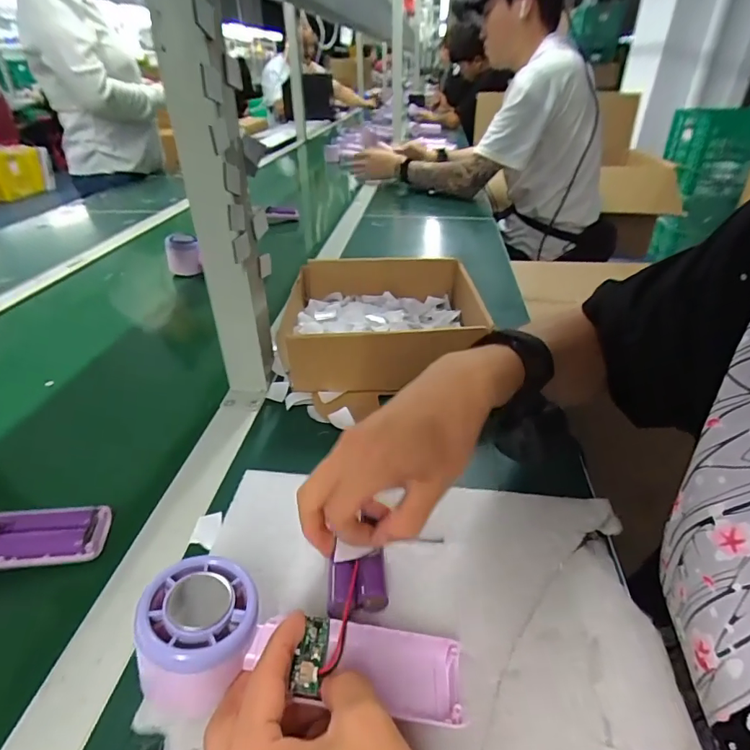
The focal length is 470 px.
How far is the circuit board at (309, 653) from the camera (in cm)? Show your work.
Edges: (315, 616), (302, 699)
Real size ≈ 4.3 cm
Size in pixels = √((315 - 302)² + (699 - 616)²) = 84 px
Depth = focal length × real size / size in pixels = 470 × 4.3 / 84 = 24.1 cm
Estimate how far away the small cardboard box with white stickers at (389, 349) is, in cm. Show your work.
Edges: (279, 326), (492, 325)
Real size ≈ 24.9 cm
Size in pixels = √((492 - 279)² + (326 - 325)²) = 213 px
Depth = focal length × real size / size in pixels = 470 × 24.9 / 213 = 54.9 cm
